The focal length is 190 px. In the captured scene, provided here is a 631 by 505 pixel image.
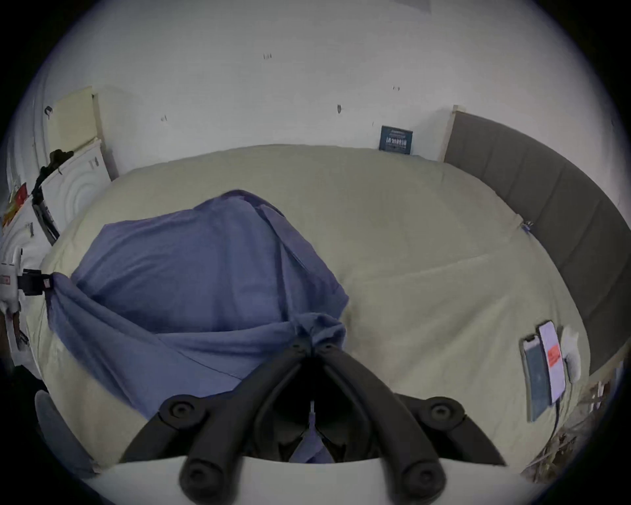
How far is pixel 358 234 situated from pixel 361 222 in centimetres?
3.5

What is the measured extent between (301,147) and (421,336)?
83.4 centimetres

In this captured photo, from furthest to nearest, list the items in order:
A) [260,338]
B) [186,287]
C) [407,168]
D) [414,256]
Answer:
1. [407,168]
2. [414,256]
3. [186,287]
4. [260,338]

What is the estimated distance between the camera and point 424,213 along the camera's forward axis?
347 mm

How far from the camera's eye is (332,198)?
14.78 inches

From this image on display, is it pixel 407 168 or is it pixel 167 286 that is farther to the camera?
pixel 407 168

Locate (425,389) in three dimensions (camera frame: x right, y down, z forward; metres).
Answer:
(0.114, 0.141, 0.138)

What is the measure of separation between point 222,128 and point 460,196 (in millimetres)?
1062

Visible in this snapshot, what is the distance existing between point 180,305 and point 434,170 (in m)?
0.823

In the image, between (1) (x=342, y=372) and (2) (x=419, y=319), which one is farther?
(2) (x=419, y=319)

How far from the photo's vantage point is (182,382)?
0.409 feet

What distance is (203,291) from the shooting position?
0.594 ft

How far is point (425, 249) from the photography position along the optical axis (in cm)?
27.3

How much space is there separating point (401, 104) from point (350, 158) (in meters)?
0.483

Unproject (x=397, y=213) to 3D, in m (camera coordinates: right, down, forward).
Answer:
(0.162, -0.077, 0.342)

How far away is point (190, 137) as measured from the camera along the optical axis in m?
0.743

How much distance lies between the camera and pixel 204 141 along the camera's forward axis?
77.3 cm

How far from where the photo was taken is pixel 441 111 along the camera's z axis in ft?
2.087

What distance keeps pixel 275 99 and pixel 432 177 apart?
755 mm

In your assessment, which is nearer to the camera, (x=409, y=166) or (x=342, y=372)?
(x=342, y=372)

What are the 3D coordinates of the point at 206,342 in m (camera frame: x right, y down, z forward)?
(-0.104, 0.085, 0.145)

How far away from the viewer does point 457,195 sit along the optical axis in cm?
42.3

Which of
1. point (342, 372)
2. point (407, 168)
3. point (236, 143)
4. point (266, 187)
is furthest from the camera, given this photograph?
point (236, 143)
